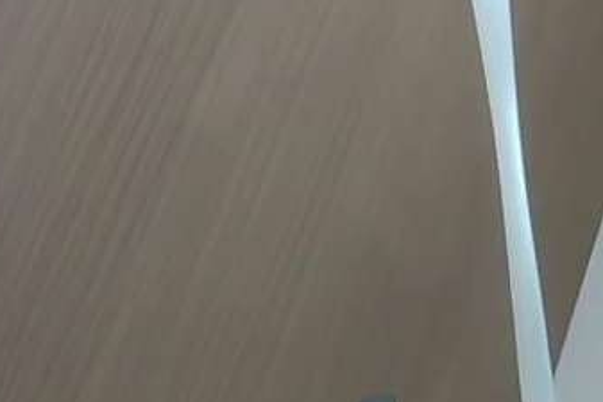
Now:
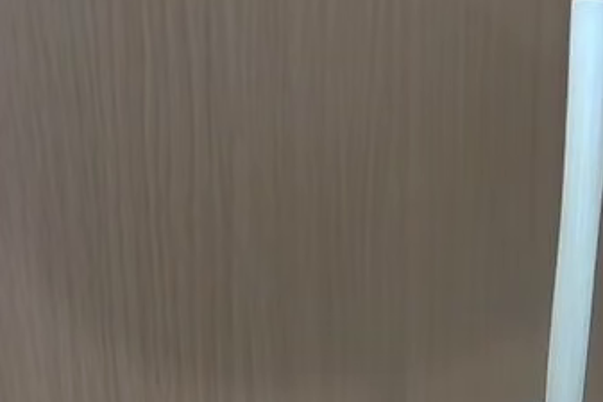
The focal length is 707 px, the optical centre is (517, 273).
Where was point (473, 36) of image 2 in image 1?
[376, 251]
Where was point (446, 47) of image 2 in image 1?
[351, 254]
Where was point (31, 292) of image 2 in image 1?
out of view
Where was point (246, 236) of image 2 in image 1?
[115, 370]
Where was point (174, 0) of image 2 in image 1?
[137, 163]
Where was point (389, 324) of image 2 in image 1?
out of view
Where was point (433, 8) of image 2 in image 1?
[351, 221]
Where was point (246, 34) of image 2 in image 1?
[185, 203]
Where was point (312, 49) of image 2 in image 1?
[237, 228]
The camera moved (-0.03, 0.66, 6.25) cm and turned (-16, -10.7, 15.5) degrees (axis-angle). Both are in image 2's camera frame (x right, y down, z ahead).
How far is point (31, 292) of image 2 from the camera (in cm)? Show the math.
Match in image 1: out of view, so can't triangulate
Estimated depth ≈ 27.0 cm
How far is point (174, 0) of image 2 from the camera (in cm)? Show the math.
Match in image 1: (137, 163)
Lens distortion: small
Corrected for the turn = (137, 163) rotated by (16, 10.7, -15.5) degrees = (234, 57)
Shift in x = 234 - 174 = 60 px
Pixels from centre = 234 - 517 = -283 px
Depth = (focal length × move right - pixels from centre × move ahead) / shift = (707 × (-0.03) - (-283) × 6.25) / 60 = (-21.21 - (-1768.75)) / 60 = 1747.54 / 60 = 29.1 cm
